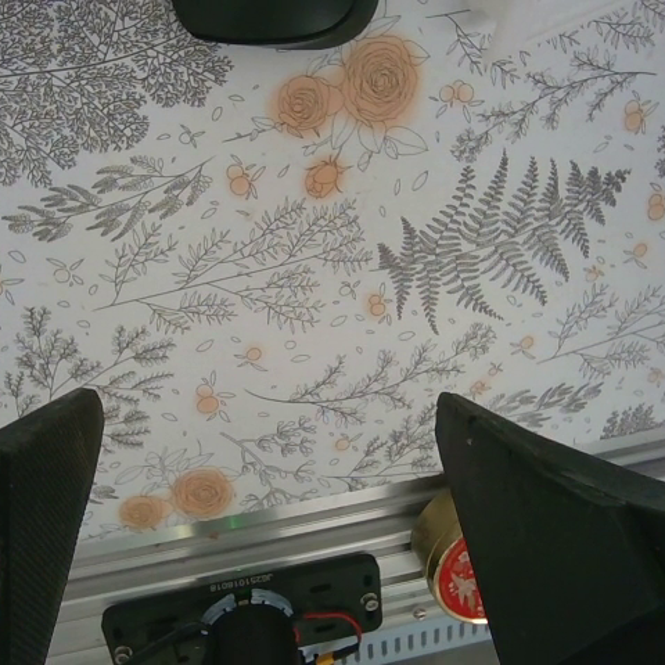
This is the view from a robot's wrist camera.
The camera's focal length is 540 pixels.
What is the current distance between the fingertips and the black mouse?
18.3cm
